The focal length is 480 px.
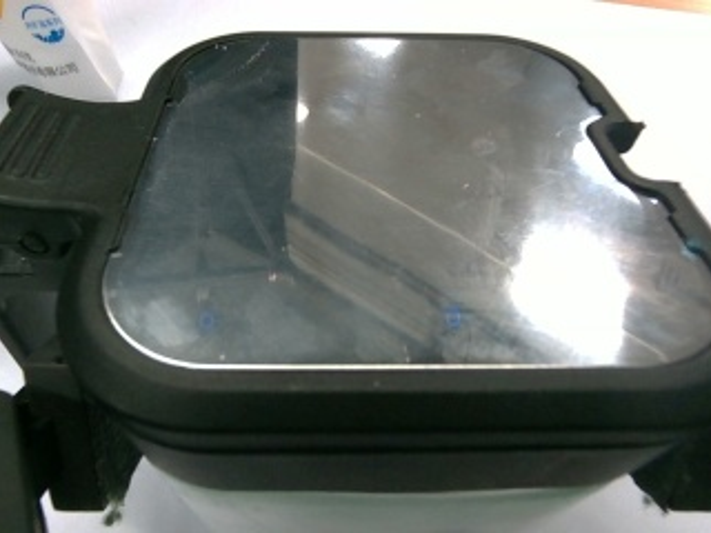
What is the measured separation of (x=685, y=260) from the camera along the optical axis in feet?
0.238

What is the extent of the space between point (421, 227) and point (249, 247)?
2.6 cm

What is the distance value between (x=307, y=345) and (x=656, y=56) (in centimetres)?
25.3

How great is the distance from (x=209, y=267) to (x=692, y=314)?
6.5cm

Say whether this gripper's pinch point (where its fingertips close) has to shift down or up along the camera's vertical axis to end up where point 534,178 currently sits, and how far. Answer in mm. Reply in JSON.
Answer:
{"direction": "up", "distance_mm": 21}

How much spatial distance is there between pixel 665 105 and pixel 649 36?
5.7 cm

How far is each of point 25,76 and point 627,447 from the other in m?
0.334

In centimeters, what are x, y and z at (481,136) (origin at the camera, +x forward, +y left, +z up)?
(8.8, -2.2, 2.3)

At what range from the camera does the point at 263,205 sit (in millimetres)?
75

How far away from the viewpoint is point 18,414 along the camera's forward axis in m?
0.066

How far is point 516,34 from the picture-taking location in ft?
0.842

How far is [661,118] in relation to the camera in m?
0.208

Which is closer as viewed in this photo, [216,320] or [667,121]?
[216,320]

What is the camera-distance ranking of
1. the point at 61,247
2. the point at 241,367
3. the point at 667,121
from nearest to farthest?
the point at 241,367 → the point at 61,247 → the point at 667,121

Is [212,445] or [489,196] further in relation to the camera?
[489,196]

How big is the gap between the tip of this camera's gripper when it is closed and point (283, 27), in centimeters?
22.8

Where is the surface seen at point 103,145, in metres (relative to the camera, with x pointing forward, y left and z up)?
(0.084, 0.045, 0.022)

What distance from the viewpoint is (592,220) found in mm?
77

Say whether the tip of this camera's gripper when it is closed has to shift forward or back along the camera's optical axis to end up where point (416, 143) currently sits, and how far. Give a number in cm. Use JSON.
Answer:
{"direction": "back", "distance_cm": 2.6}

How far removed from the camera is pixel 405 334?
2.44 inches

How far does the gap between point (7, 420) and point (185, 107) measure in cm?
6.1

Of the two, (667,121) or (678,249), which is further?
(667,121)

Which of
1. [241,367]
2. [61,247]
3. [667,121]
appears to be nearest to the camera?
[241,367]

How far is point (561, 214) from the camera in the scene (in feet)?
0.254

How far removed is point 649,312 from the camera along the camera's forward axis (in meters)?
0.067

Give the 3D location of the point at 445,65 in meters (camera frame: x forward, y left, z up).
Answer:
(0.102, -0.019, 0.042)

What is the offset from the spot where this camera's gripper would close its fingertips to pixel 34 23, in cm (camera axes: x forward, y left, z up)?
(10.3, 15.2, 12.1)
